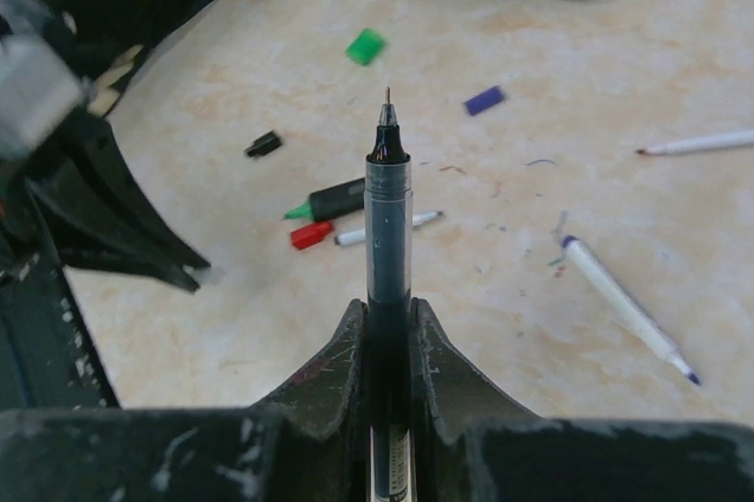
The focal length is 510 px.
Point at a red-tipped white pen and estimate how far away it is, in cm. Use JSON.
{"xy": [713, 139], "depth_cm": 32.9}
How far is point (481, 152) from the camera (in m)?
0.393
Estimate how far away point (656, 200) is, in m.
0.331
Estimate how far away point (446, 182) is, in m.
0.392
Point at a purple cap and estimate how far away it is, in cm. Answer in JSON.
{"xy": [484, 101], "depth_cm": 40.5}
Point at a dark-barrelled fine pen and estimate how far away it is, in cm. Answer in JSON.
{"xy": [388, 204], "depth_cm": 10.1}
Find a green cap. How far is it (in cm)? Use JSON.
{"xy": [365, 47], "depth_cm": 47.2}
